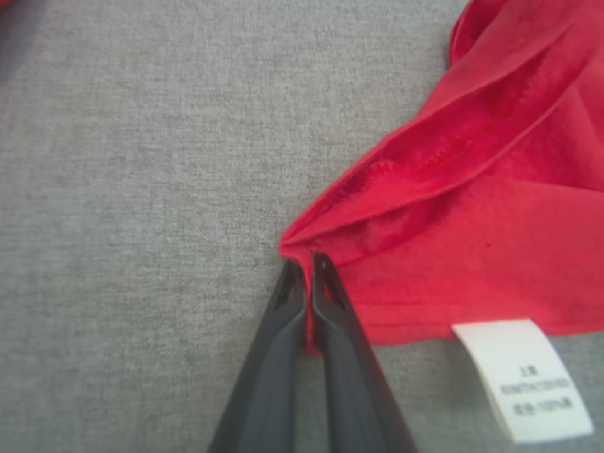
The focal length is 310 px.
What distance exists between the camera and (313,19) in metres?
0.130

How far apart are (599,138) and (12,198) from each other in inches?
8.06

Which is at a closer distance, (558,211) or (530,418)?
(530,418)

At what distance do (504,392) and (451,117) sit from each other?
0.082m

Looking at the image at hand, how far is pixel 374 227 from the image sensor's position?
0.095m

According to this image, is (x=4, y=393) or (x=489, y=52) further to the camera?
(x=489, y=52)

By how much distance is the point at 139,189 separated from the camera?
99 millimetres

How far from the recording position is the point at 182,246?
0.312ft

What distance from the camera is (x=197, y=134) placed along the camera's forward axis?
0.351ft

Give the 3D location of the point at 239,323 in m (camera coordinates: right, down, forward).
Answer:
(-0.018, 0.029, 0.091)

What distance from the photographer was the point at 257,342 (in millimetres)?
68

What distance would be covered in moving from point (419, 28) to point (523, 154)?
0.240 feet

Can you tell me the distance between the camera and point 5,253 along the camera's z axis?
9.0cm

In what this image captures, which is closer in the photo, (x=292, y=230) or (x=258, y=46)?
(x=292, y=230)

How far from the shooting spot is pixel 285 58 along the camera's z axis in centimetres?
12.1

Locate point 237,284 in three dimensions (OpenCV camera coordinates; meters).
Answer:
(-0.019, 0.017, 0.093)

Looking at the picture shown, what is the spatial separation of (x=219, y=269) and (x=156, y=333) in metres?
0.025
